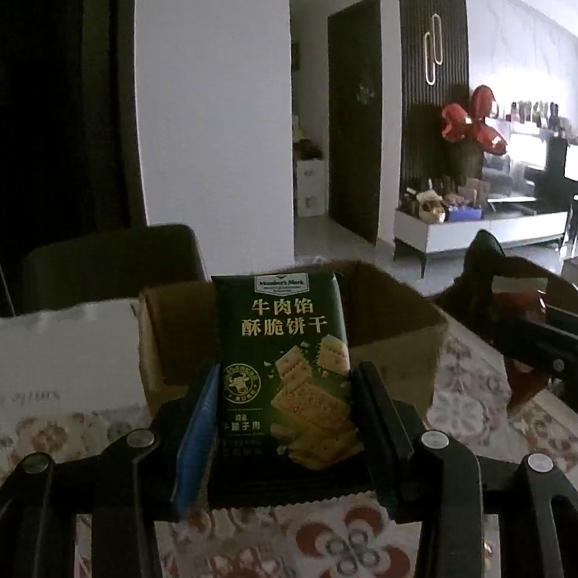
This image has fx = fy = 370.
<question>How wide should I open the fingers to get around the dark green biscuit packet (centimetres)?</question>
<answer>4</answer>
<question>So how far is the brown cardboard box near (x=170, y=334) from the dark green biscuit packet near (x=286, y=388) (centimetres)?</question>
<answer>25</answer>
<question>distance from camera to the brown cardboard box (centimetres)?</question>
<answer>34</answer>
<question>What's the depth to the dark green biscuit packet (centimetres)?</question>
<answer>11</answer>
